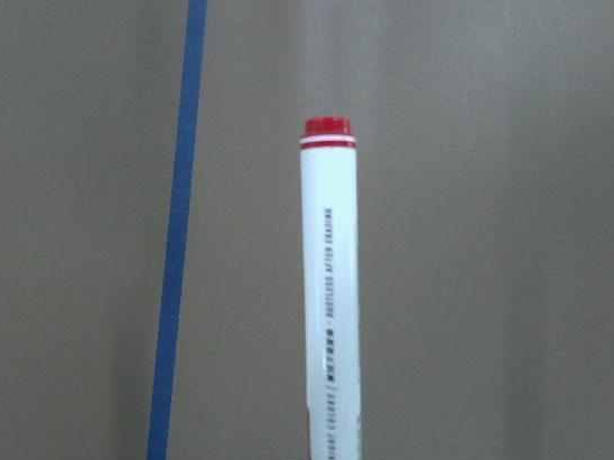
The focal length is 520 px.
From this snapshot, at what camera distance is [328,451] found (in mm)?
127

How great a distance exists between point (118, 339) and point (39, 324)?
4.1 cm

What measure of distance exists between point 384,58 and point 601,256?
0.167m

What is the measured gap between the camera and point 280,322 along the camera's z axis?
0.280 meters

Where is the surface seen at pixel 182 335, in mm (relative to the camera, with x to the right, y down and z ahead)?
(-66, 55, 274)

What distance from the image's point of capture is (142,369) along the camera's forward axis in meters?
0.272

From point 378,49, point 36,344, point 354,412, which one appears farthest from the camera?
point 378,49

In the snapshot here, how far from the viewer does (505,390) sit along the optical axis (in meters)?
0.291

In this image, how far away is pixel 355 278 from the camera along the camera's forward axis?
12.7 cm

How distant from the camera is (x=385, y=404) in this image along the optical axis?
0.284 metres

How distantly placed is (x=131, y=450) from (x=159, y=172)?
0.145 metres

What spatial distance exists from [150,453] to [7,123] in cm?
18.8

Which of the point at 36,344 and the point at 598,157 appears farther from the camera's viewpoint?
the point at 598,157

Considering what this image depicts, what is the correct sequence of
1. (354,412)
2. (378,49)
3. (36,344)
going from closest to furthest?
(354,412) < (36,344) < (378,49)

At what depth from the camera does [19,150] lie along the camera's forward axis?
0.268 metres

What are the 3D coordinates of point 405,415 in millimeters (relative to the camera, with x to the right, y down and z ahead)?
(53, 101, 285)

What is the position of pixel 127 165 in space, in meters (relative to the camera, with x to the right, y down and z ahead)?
(-0.096, -0.035, 0.274)

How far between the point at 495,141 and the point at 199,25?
0.177m

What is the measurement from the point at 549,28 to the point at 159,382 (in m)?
0.295

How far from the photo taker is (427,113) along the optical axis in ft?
0.958

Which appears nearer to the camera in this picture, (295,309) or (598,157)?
(295,309)

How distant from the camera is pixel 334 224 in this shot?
12.3 centimetres

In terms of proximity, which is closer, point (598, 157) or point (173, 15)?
point (173, 15)
